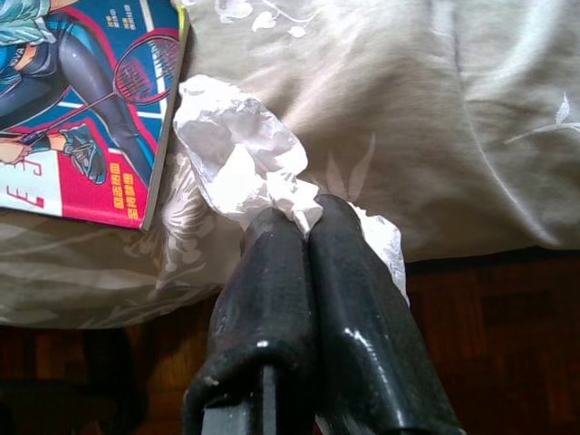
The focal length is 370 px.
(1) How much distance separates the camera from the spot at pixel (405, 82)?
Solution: 204 millimetres
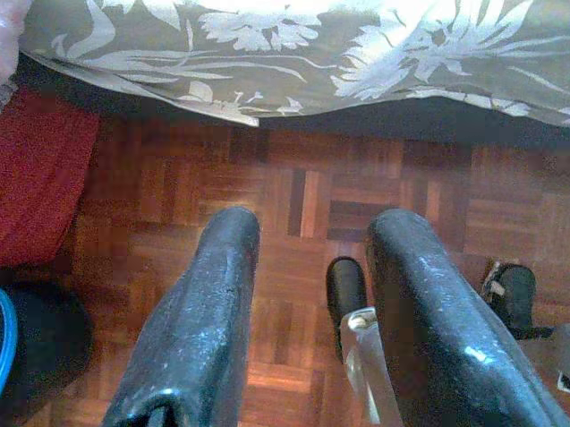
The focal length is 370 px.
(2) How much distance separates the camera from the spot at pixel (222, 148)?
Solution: 678 millimetres
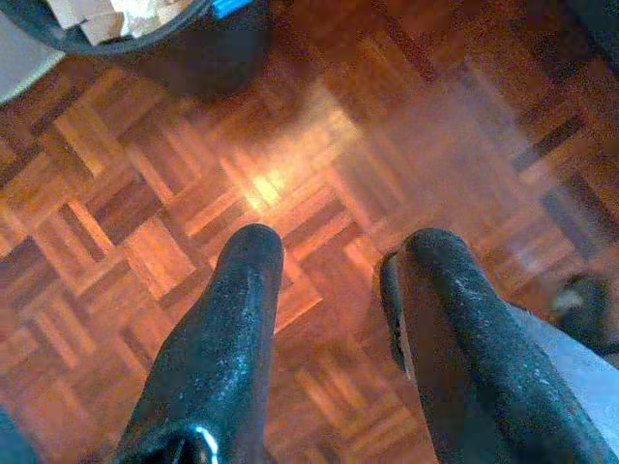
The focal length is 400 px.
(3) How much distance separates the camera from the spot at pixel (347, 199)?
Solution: 627 millimetres
